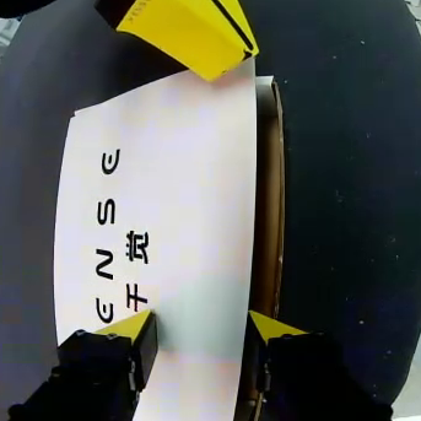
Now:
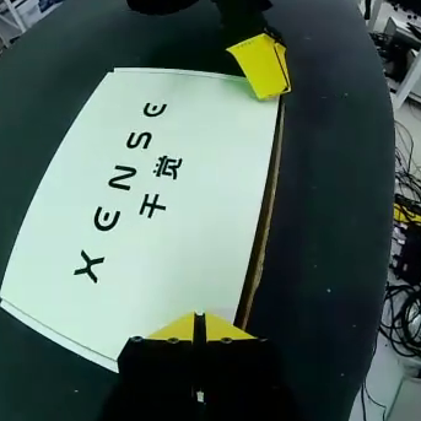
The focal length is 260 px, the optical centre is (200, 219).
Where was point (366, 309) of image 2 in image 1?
[401, 335]
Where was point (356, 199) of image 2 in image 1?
[393, 204]
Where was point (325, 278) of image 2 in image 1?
[356, 310]
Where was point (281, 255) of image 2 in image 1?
[306, 295]
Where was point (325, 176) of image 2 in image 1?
[353, 180]
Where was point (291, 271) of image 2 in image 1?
[318, 310]
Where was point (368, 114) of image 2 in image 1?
[397, 66]
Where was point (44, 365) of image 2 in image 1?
hidden
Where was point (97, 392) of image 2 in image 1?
hidden
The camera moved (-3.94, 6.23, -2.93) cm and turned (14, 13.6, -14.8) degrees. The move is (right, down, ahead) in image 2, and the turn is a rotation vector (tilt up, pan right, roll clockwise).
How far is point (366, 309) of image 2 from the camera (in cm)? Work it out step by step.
In image 1: (401, 335)
Lens distortion: too large to triangulate
Estimated depth ≈ 13.8 cm
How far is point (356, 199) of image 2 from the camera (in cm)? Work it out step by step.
In image 1: (393, 204)
Lens distortion: too large to triangulate
Estimated depth ≈ 16.6 cm
